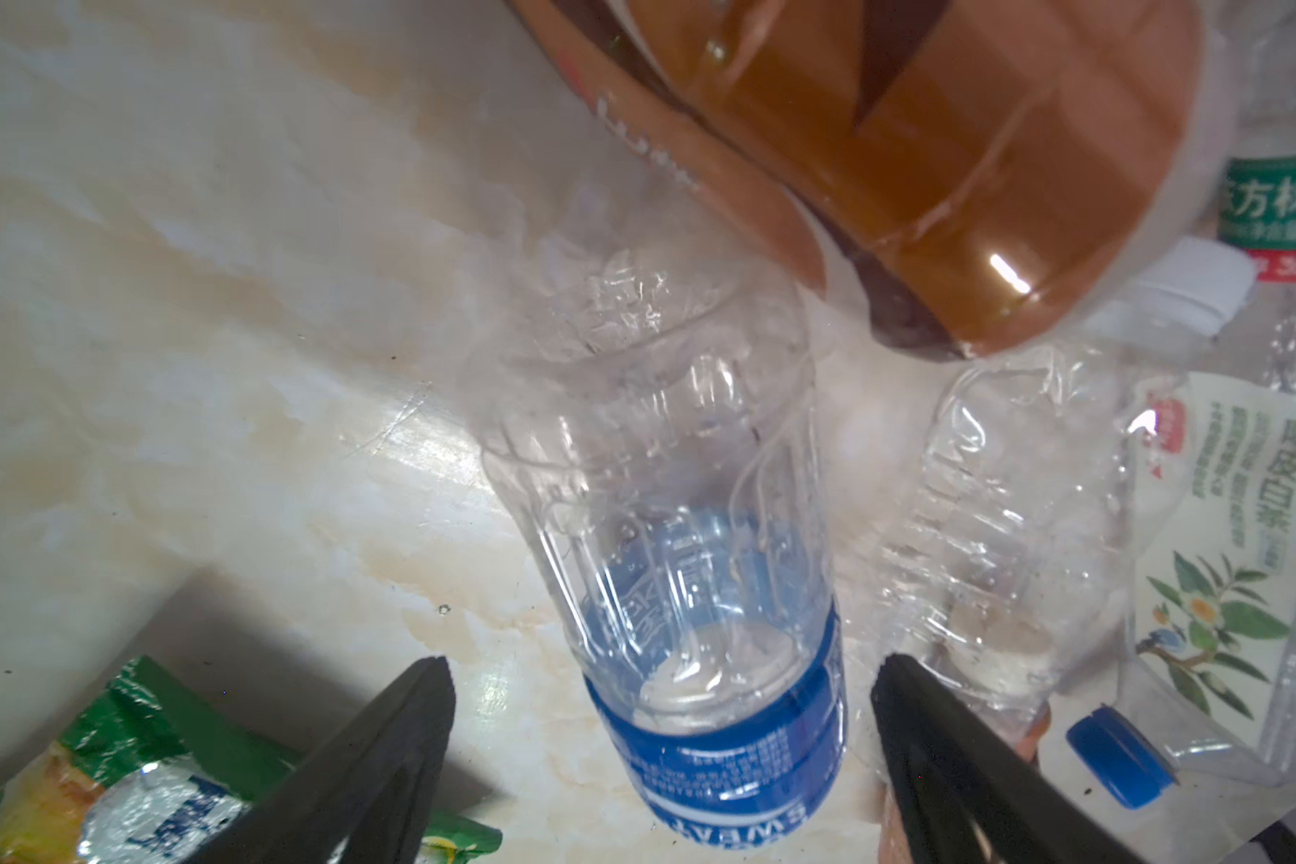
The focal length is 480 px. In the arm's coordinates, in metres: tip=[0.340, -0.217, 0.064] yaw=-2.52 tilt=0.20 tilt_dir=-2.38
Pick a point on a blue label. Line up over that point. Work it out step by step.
Blue label: at (732, 772)
Where the gripper would land: (617, 510)
Gap right in the picture: about 0.014 m
Gap up in the picture: about -0.018 m
Picture right, in the arm's axes = (cos(yaw), sin(yaw)) = (cos(-2.52), sin(-2.52)) = (-0.813, -0.582)
Picture up, in the arm's axes = (-sin(yaw), cos(yaw)) = (0.582, -0.813)
Move = gap right * picture right + gap up * picture up = 0.014 * (-0.813, -0.582) + (-0.018) * (0.582, -0.813) = (-0.022, 0.006) m
Goal = tip + move = (0.340, -0.217) + (-0.022, 0.006) = (0.318, -0.211) m
Length of the move = sqrt((-0.022)^2 + 0.006^2) = 0.023 m
Lined up before the move (within 0.02 m)? 0.023 >= 0.02, so no
